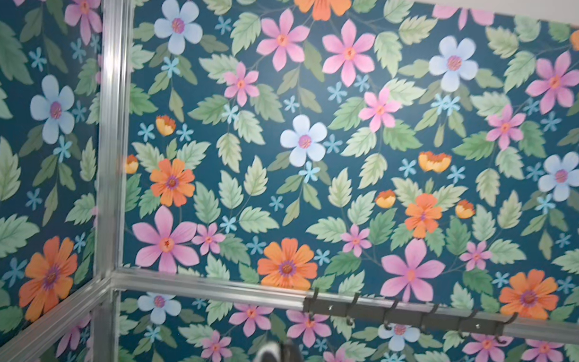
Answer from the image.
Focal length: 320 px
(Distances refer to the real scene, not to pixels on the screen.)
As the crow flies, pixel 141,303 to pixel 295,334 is 12.6 inches.
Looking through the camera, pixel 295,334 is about 25.9 inches away.
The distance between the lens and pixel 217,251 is 24.6 inches.
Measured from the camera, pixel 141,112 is 23.1 inches away.
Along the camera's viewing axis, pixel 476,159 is 23.7 inches out.
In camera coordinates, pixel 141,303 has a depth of 25.2 inches.
